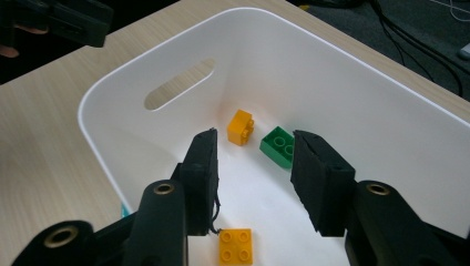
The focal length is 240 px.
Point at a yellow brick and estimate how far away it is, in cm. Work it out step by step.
Position in the image: (236, 245)
Endpoints: (218, 247), (252, 247)
Size in the image = 252 - 218 = 34 px
Physical size ~ 3.1 cm
Distance = focal length * physical size / size in the image = 240 * 3.1 / 34 = 21.9 cm
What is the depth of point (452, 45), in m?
1.32
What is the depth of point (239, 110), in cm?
29.4
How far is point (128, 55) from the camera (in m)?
0.41
